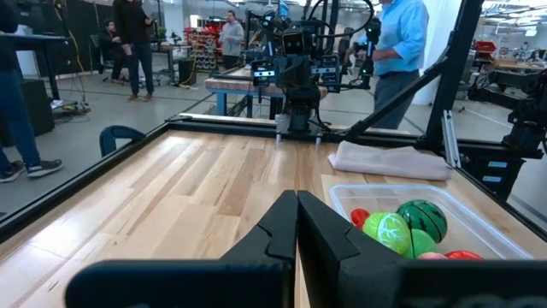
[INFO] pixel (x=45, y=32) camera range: 3.5 metres
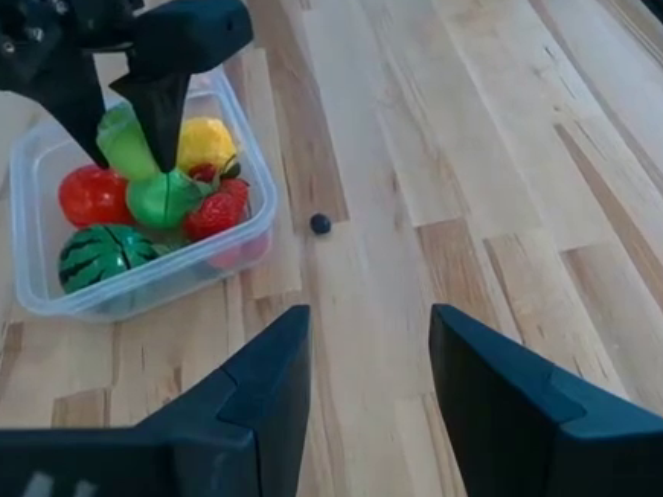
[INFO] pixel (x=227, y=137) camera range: 0.4 metres
